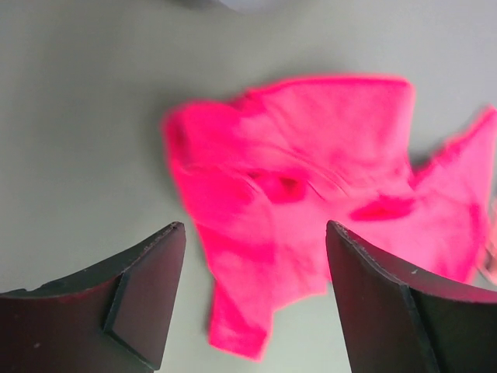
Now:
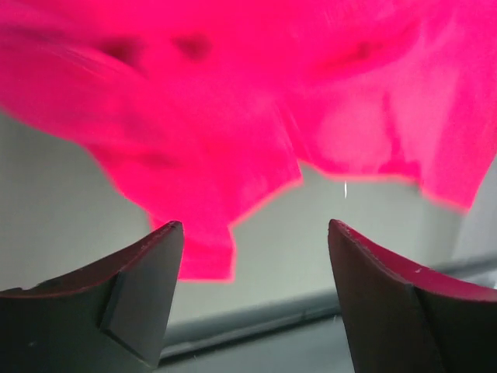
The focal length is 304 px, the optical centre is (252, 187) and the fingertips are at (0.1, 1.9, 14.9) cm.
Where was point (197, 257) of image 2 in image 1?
[240, 332]
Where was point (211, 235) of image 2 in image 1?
[257, 316]
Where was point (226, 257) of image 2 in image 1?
[261, 338]
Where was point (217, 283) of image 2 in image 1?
[247, 360]
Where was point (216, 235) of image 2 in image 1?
[260, 317]
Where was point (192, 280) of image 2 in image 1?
[229, 352]
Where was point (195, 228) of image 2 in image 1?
[247, 307]
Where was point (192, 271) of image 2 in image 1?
[232, 344]
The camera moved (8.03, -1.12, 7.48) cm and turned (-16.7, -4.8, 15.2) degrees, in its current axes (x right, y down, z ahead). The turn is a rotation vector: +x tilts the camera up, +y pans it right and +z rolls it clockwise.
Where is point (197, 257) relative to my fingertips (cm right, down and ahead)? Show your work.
Match in image 1: (240, 332)
Lens distortion: small
Corrected for the turn = (240, 332) rotated by (16.7, 4.8, -15.2) degrees = (289, 230)
Parallax in x = 289 - 197 = 92 px
Pixels from centre = 289 - 252 = 37 px
Depth = (focal length · move right - pixels from centre · move ahead) / parallax = (304 · 8.03 - 37 · 7.48) / 92 = (2441.12 - 276.76) / 92 = 2164.36 / 92 = 23.5 cm
Right of the camera = (x - centre x) · depth / focal length = (197 - 252) · 23.5 / 304 = -4.3 cm
Down from the camera = (y - centre y) · depth / focal length = (257 - 187) · 23.5 / 304 = 5.4 cm
Offset = (right, down, depth) - fingertips = (-4.3, 5.4, 23.5) - (0.1, 1.9, 14.9) = (-4.4, 3.5, 8.6) cm
Is that point where the fingertips would close? no
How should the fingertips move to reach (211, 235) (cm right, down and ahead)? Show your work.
Match in image 1: (257, 316)
Lens distortion: small
Corrected for the turn = (257, 316) rotated by (16.7, 4.8, -15.2) degrees = (301, 214)
Parallax in x = 301 - 211 = 90 px
Pixels from centre = 301 - 252 = 49 px
Depth = (focal length · move right - pixels from centre · move ahead) / parallax = (304 · 8.03 - 49 · 7.48) / 90 = (2441.12 - 366.52) / 90 = 2074.6 / 90 = 23.1 cm
Right of the camera = (x - centre x) · depth / focal length = (211 - 252) · 23.1 / 304 = -3.1 cm
Down from the camera = (y - centre y) · depth / focal length = (235 - 187) · 23.1 / 304 = 3.6 cm
Offset = (right, down, depth) - fingertips = (-3.1, 3.6, 23.1) - (0.1, 1.9, 14.9) = (-3.2, 1.7, 8.2) cm
Is that point where the fingertips would close? no
